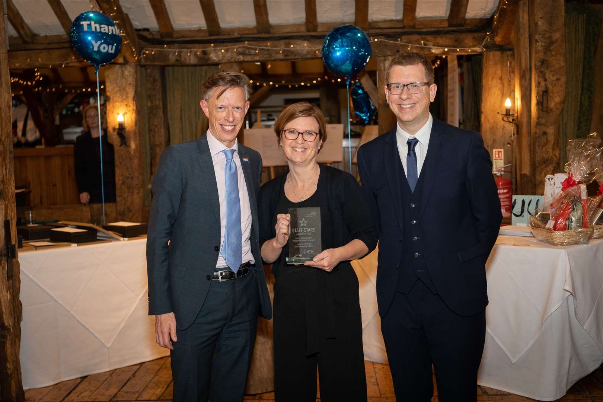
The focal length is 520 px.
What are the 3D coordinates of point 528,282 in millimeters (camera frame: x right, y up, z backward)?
(1313, -471, -3031)

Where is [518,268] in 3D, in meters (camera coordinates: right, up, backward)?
(1.27, -0.39, -3.06)

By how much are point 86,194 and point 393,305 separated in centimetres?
499

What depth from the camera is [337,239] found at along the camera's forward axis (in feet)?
7.14

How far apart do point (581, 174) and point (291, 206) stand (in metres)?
1.92

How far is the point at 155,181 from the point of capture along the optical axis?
6.79 ft

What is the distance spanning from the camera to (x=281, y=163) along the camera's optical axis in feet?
28.1

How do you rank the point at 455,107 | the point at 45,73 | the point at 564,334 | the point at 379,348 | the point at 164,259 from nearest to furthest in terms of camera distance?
the point at 164,259 → the point at 564,334 → the point at 379,348 → the point at 455,107 → the point at 45,73

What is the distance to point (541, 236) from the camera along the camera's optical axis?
3176 mm

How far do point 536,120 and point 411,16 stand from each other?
2.50 m

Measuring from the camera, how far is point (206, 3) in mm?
7336

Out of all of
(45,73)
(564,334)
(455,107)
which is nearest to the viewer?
(564,334)

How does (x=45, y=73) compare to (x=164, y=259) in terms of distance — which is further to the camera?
(x=45, y=73)

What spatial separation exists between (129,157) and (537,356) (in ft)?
20.4

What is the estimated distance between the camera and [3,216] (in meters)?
3.08

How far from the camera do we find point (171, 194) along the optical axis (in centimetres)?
203

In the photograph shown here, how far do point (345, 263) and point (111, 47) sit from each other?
429 centimetres

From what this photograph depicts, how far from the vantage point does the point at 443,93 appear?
9734 mm

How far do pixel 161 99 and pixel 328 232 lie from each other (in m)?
6.95

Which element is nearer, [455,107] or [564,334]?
[564,334]

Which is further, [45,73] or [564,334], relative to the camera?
[45,73]

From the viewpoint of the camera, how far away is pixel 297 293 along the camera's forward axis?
7.07 feet

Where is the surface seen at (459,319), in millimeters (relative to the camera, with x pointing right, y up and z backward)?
(611, -458, -2031)
